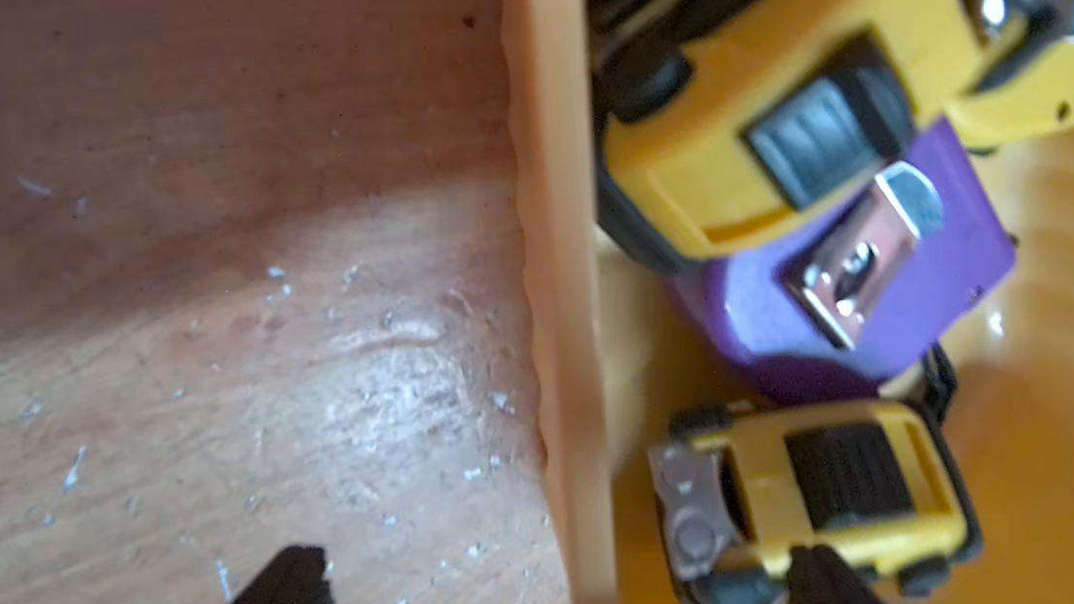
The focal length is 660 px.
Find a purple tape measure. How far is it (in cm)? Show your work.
Pixel: (827, 310)
Endpoints: (730, 362), (992, 208)
Apparent span = sqrt((992 - 730)^2 + (362 - 208)^2) = 304 px
Real span: about 6.3 cm
Distance = focal length * real span / apparent span = 660 * 6.3 / 304 = 13.7 cm
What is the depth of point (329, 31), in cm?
12.2
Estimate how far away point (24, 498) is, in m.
0.13
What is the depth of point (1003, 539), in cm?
16.3
